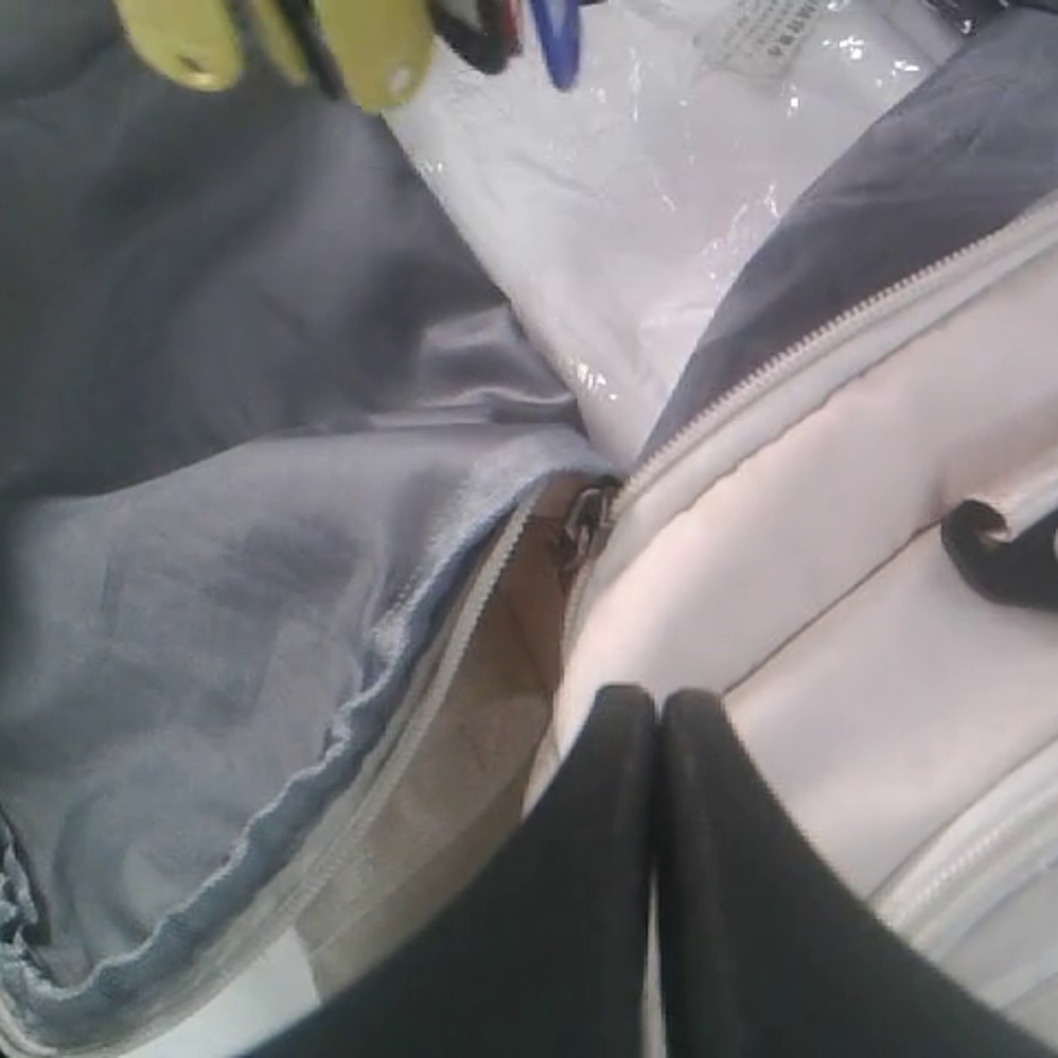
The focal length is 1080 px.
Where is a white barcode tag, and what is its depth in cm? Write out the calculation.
Pixel: (757, 38)
Endpoints: (699, 39), (803, 39)
Span in pixels = 803 − 699 = 104 px
Actual span ≈ 3.1 cm
Distance = focal length × actual span ÷ span in pixels = 1080 × 3.1 ÷ 104 = 32.2 cm
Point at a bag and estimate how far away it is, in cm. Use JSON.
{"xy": [973, 347], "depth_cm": 17.9}
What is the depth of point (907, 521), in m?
0.179
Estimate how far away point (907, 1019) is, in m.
0.063
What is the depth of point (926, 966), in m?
0.071
